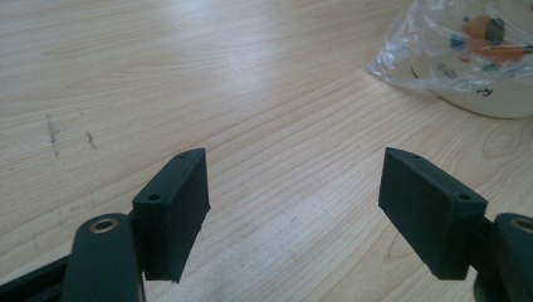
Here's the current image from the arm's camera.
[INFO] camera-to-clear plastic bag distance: 227 mm
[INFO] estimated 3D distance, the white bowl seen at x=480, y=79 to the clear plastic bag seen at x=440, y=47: 41 mm
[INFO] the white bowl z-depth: 216 mm
